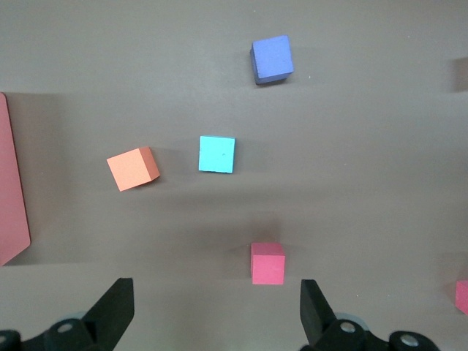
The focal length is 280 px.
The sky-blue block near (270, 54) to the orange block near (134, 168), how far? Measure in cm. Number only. 29.5
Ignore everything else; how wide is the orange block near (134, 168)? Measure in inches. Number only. 3.0
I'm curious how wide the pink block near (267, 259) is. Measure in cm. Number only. 6.2
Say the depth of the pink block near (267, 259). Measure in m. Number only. 0.518
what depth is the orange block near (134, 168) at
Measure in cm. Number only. 48.2
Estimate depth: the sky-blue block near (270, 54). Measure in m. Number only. 0.456
